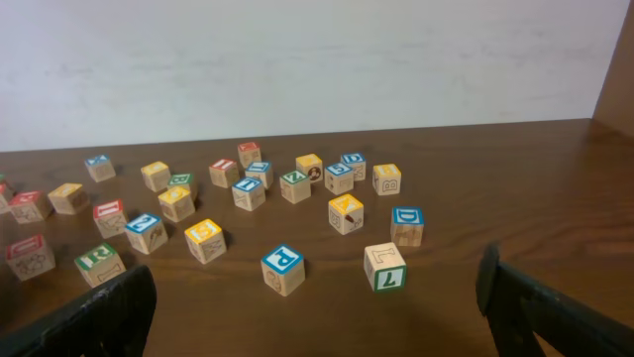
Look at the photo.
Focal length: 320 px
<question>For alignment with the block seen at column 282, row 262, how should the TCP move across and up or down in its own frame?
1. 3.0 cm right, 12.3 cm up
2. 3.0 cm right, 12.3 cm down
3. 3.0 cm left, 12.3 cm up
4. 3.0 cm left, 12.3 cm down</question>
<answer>4</answer>
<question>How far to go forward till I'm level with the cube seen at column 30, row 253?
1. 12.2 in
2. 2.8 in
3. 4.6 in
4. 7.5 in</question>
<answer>4</answer>
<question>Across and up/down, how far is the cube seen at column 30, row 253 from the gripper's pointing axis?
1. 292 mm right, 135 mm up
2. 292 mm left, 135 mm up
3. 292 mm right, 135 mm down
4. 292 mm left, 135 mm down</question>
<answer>4</answer>
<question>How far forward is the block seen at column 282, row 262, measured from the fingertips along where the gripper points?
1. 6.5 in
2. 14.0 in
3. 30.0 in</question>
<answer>1</answer>
